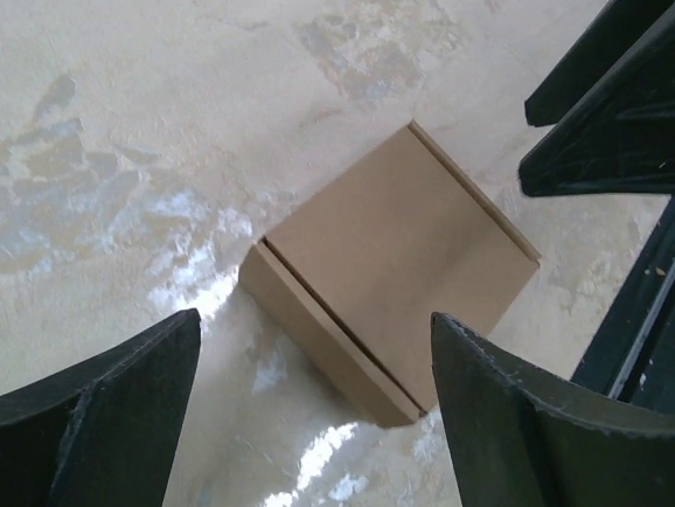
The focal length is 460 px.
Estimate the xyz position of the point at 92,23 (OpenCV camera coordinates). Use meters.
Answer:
(-0.146, -0.137, 0.267)

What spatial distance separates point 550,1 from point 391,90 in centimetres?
23.3

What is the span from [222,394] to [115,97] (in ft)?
0.58

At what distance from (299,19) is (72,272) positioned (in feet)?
0.74

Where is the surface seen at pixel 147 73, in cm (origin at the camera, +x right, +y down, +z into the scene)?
(-11.3, -10.7, 26.8)

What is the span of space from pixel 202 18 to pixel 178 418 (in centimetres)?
26.4

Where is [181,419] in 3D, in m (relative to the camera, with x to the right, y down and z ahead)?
(-0.045, 0.048, 0.131)

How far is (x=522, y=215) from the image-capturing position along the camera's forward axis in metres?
0.32

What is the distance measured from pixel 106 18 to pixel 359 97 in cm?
16.4

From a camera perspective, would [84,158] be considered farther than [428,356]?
Yes

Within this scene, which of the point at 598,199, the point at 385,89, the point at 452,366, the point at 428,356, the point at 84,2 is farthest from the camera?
the point at 598,199

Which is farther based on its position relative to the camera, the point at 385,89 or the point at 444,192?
the point at 385,89

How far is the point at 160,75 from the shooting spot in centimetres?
27.0

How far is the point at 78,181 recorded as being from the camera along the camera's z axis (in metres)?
0.23

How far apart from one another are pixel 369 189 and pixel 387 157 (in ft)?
0.07

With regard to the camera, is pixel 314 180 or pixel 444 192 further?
pixel 314 180

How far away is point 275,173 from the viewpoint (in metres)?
0.27

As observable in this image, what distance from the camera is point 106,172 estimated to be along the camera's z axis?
24.1 centimetres

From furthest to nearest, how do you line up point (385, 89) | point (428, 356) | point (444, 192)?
point (385, 89), point (444, 192), point (428, 356)

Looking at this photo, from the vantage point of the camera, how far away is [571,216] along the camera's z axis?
13.38 inches

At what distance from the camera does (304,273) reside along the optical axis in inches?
7.52

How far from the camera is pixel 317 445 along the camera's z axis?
8.98 inches

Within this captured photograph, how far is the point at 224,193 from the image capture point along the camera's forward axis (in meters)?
0.26
